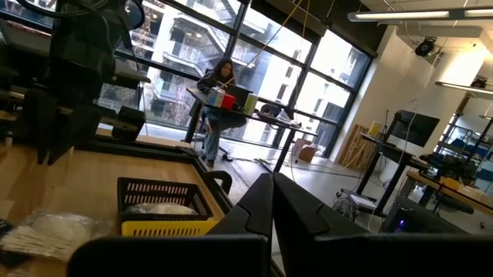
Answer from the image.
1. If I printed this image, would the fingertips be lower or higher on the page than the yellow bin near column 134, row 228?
The fingertips are higher in the image.
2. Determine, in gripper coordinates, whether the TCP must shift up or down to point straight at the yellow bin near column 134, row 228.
In the gripper's frame, pointing straight at the yellow bin near column 134, row 228 requires the gripper to move down.
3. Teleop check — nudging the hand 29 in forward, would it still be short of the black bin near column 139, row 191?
no
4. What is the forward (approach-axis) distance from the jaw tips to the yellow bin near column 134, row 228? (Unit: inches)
Approximately 7.3 in.
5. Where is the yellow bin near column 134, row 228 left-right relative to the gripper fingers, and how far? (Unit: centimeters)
For the yellow bin near column 134, row 228: 17.6 cm to the left.
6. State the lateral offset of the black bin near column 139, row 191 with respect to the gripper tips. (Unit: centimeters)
Estimate: 22.4 cm to the left.
